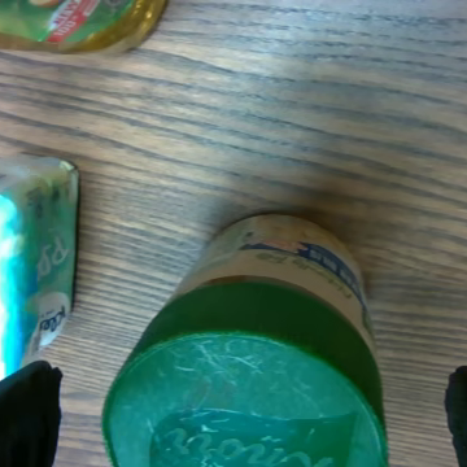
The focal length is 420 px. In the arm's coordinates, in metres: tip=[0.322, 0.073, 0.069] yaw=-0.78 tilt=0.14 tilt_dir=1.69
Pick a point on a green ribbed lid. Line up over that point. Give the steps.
Green ribbed lid: at (247, 388)
Where the gripper would land: (261, 386)
Error right in the picture: about -0.002 m
Error up in the picture: about 0.004 m
Picture right, in the arm's axes = (cos(yaw), sin(yaw)) = (cos(-0.78), sin(-0.78)) = (0.711, -0.703)
Picture up, in the arm's axes = (-sin(yaw), cos(yaw)) = (0.703, 0.711)
Move = error right * picture right + error up * picture up = -0.002 * (0.711, -0.703) + 0.004 * (0.703, 0.711) = (0.001, 0.004) m
New position = tip + move = (0.322, 0.073) + (0.001, 0.004) = (0.323, 0.077) m
Distance to move = sqrt(0.001^2 + 0.004^2) = 0.004 m
Lined up already (within 0.02 m)? 0.004 < 0.02, so yes
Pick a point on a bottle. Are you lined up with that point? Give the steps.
Bottle: at (68, 26)
Where the gripper would land: (261, 386)
Error right in the picture: about -0.055 m
Error up in the picture: about 0.079 m
Picture right, in the arm's axes = (cos(yaw), sin(yaw)) = (cos(-0.78), sin(-0.78)) = (0.711, -0.703)
Picture up, in the arm's axes = (-sin(yaw), cos(yaw)) = (0.703, 0.711)
Move = error right * picture right + error up * picture up = -0.055 * (0.711, -0.703) + 0.079 * (0.703, 0.711) = (0.016, 0.095) m
New position = tip + move = (0.322, 0.073) + (0.016, 0.095) = (0.338, 0.168) m
Distance to move = sqrt(0.016^2 + 0.095^2) = 0.096 m
Lined up (within 0.02 m)? 0.096 >= 0.02, so no
